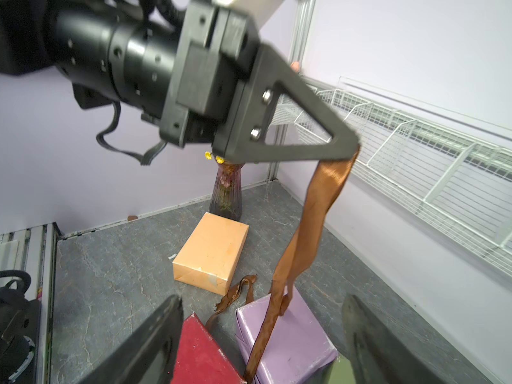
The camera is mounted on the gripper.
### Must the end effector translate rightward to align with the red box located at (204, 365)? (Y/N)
N.

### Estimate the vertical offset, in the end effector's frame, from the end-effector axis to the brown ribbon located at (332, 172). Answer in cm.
3.9 cm up.

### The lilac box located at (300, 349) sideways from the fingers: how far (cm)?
6.7 cm to the right.

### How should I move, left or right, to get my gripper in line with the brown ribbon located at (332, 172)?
Right.

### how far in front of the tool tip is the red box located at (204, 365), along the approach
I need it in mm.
119 mm.

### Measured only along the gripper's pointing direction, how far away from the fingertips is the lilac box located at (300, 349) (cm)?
15.0 cm.

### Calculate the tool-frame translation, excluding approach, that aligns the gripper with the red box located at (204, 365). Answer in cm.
8.8 cm to the left, then 29.2 cm down.

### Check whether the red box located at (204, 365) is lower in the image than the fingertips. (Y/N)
Y.

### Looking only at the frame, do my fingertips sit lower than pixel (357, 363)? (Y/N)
N.

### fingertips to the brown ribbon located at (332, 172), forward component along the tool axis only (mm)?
51 mm.

